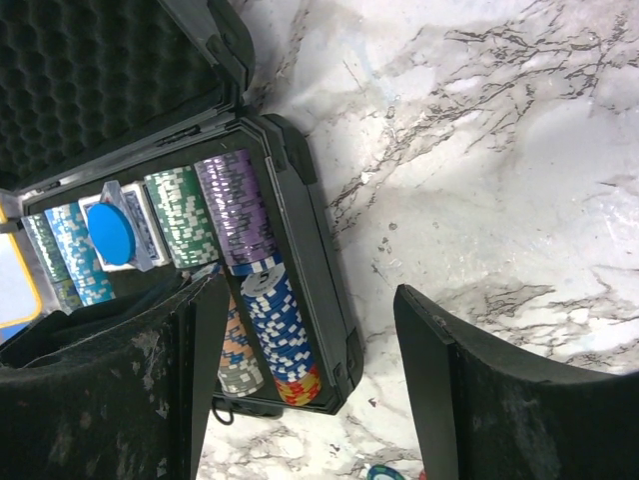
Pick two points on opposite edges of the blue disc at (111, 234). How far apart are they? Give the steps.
Real span: about 4.8 cm
Endpoints: (101, 203), (121, 264)
Span in the image = sqrt((121 - 101)^2 + (264 - 203)^2) = 64 px
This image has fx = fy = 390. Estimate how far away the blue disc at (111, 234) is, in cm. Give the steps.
Depth = focal length * real span / span in the image = 390 * 4.8 / 64 = 29.2 cm
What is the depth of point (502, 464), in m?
0.064
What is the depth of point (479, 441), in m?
0.069
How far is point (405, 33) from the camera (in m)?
0.219
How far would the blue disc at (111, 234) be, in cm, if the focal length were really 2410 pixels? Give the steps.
Depth = focal length * real span / span in the image = 2410 * 4.8 / 64 = 180.8 cm
